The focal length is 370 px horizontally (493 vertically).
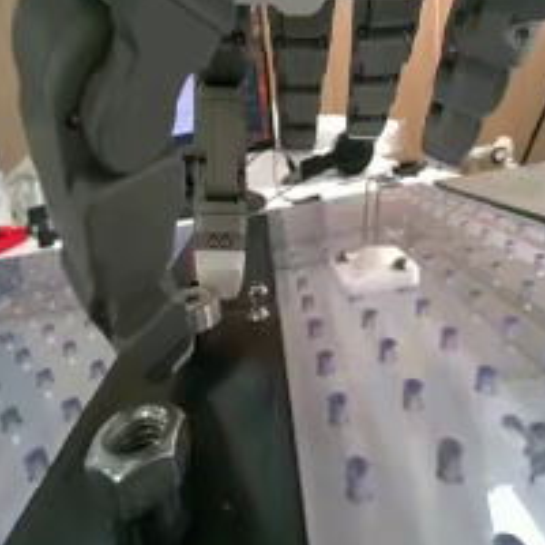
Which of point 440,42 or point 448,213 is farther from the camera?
point 440,42

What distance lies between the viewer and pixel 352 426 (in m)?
0.11

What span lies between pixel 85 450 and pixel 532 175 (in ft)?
1.38

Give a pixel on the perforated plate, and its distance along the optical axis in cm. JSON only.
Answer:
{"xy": [415, 442], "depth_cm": 10.2}

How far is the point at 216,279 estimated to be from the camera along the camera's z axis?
0.603ft

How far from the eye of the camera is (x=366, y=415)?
0.11 metres

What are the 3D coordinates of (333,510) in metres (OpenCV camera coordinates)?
(0.015, 0.043, 0.089)

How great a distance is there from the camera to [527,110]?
257.6cm

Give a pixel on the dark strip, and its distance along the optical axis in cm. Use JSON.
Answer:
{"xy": [241, 442], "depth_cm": 9.9}

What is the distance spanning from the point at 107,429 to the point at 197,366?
55 mm

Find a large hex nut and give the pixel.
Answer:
(137,442)

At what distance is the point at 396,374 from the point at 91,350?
0.14m

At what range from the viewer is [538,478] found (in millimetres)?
87

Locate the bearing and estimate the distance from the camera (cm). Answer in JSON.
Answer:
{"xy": [203, 309], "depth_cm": 13.9}

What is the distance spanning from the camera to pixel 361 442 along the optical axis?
0.347ft

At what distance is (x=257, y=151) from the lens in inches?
39.16

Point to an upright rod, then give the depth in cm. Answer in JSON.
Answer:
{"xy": [377, 213], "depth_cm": 32.3}

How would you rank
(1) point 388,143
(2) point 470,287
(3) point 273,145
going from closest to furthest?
(2) point 470,287 → (3) point 273,145 → (1) point 388,143

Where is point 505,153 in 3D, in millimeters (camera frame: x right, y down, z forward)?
(1485, -570, 2342)

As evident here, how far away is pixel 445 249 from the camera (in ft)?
0.73

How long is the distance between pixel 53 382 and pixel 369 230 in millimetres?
218
